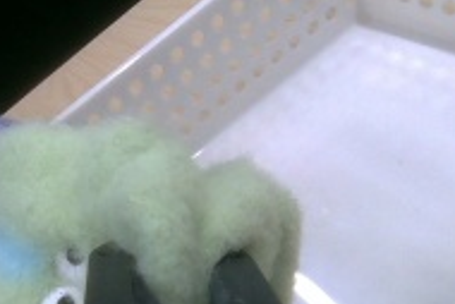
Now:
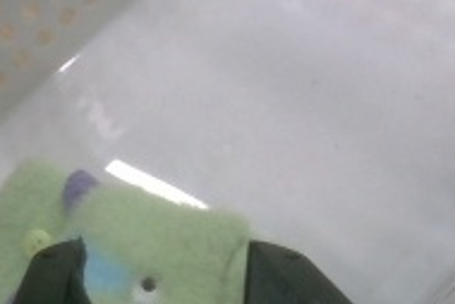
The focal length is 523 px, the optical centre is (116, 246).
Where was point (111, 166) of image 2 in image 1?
hidden
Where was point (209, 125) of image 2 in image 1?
[312, 194]
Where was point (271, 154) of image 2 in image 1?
[363, 216]
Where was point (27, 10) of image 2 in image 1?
[174, 110]
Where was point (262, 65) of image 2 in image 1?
[358, 149]
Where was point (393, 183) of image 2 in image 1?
out of view
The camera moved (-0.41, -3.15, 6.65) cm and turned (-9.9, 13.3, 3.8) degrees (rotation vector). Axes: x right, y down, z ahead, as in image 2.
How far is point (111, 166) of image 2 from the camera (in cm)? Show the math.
Same point in image 1: hidden, so can't triangulate
Depth by eye: about 23.2 cm
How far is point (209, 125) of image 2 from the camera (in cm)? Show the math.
Same point in image 1: (312, 194)
Lens distortion: small
With the camera's turn undone = (312, 194) rotated by (9.9, -13.3, -3.8) degrees = (180, 97)
Shift in x = 180 - 209 = -29 px
Pixels from centre = 180 - 116 = 64 px
Depth = (focal length * move right - pixels from centre * move ahead) / shift = (523 * (-0.41) - 64 * 6.65) / (-29) = (-214.43 - 425.6) / (-29) = -640.03 / (-29) = 22.1 cm
